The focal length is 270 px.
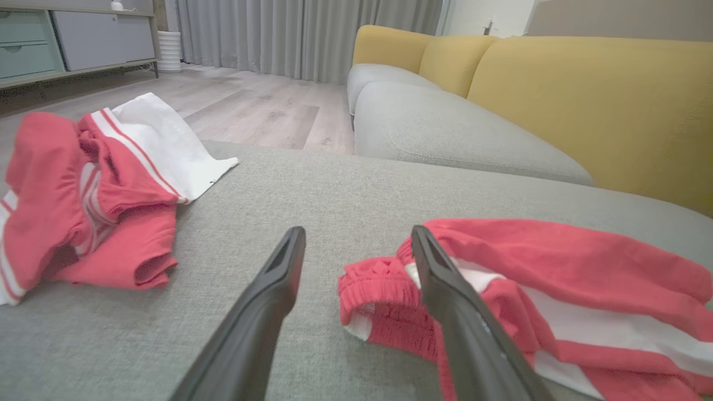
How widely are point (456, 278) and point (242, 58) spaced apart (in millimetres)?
3936

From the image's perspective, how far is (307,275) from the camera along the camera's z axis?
0.639ft

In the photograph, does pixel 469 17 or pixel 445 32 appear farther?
pixel 445 32

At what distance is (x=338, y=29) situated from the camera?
3.123m

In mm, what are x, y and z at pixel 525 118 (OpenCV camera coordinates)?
(641, -361, 1021)

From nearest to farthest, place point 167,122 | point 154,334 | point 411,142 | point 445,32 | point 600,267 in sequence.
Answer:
point 154,334
point 600,267
point 167,122
point 411,142
point 445,32

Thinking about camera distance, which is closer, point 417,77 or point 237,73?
point 417,77

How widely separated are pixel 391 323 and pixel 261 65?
12.531ft

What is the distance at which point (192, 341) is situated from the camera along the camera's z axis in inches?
5.89

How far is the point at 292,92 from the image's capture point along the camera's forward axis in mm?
2588

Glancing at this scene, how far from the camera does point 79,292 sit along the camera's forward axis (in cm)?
16.1

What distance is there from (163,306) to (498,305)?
0.187m

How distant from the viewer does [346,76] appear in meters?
3.368

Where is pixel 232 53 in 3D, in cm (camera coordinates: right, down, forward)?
(-149.3, -191.5, 320.0)

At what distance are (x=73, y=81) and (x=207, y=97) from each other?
3.225 ft

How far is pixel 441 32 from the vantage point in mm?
2939

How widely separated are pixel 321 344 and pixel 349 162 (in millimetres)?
275

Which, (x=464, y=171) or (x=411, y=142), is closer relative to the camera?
(x=464, y=171)

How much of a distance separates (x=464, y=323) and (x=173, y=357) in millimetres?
153

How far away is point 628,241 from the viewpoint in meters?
0.212

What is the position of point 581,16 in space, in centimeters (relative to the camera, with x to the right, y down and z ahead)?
(101.3, -88.8, 116.2)

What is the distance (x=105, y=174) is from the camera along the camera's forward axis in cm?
19.1

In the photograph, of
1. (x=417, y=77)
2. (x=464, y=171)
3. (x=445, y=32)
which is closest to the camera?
(x=464, y=171)
